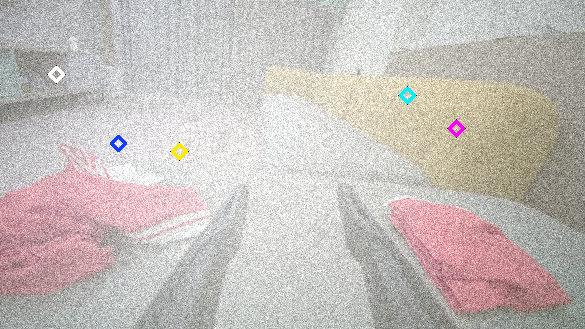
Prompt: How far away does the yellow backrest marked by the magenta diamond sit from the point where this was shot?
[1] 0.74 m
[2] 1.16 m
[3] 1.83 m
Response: [1] 0.74 m

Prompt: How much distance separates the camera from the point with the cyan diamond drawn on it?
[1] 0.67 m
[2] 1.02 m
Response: [2] 1.02 m

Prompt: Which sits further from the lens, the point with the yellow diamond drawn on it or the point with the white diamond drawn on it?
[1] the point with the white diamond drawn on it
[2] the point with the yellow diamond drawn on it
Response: [1] the point with the white diamond drawn on it

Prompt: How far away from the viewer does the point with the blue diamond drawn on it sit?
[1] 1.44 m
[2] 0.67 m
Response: [1] 1.44 m

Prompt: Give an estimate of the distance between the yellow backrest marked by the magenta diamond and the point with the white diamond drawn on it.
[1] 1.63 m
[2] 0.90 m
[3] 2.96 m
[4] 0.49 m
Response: [3] 2.96 m

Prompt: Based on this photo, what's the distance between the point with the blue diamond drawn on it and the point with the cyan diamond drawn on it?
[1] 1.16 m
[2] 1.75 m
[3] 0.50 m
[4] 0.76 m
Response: [2] 1.75 m

